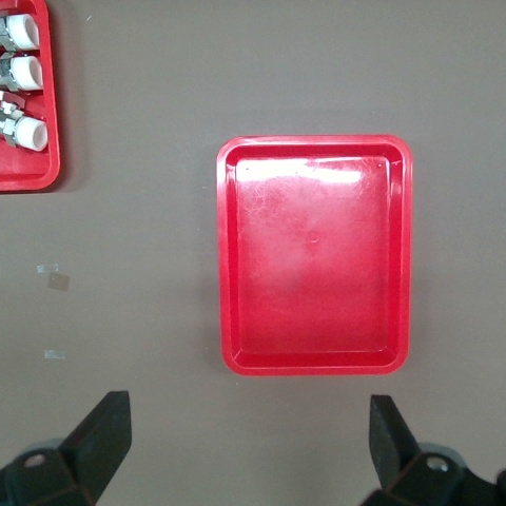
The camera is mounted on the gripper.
delta to the plain red tray at 314,254 (gripper frame): right 6.3 cm, up 1.1 cm and forward 42.6 cm
